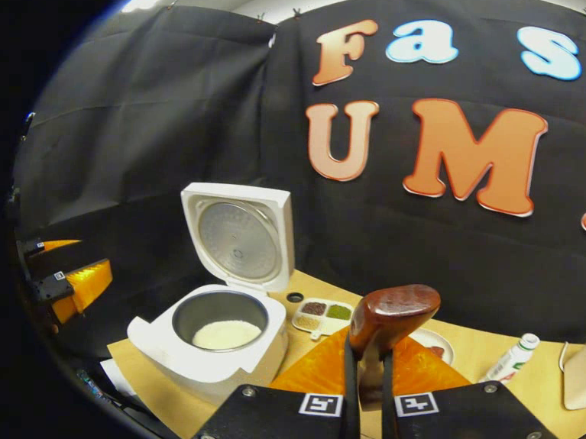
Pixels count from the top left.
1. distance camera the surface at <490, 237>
about 18.9 in
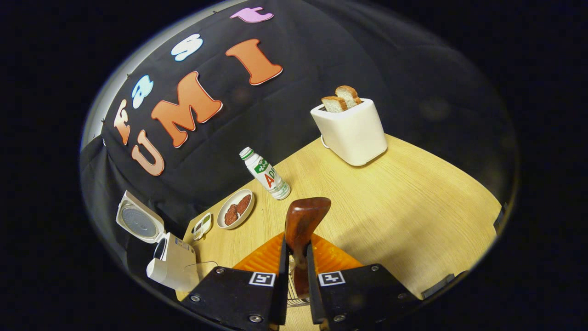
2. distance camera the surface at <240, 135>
about 25.3 in
